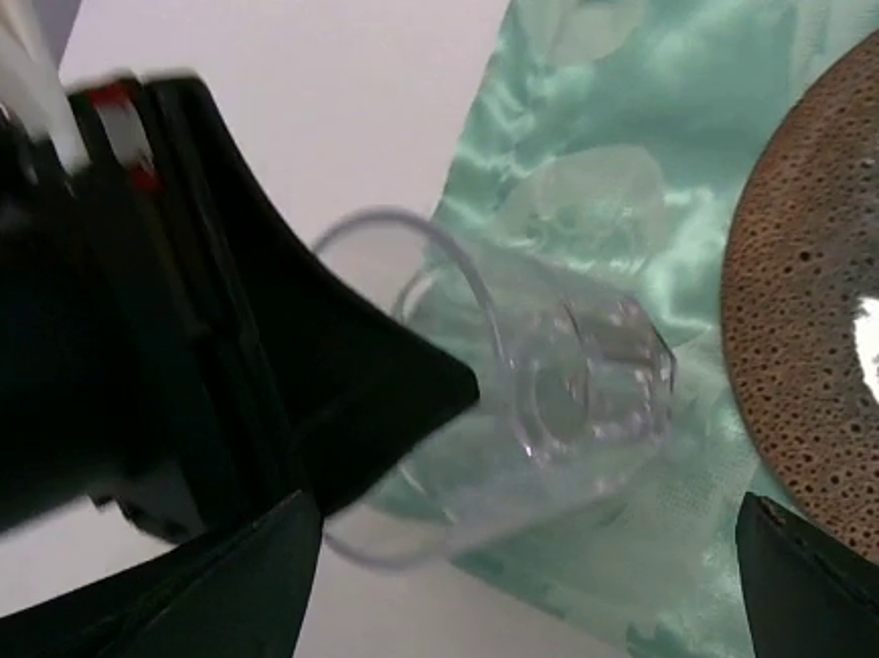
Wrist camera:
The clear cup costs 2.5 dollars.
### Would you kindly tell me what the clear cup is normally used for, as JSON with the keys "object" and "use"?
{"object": "clear cup", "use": "holding drinks"}

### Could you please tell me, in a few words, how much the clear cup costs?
2.5 dollars

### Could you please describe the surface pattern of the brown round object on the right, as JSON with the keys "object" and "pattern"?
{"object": "brown round object", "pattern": "dark speckles"}

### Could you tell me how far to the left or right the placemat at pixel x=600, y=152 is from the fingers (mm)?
Right by 24mm.

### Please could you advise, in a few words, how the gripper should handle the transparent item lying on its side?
Grip it gently, without squeezing hard.

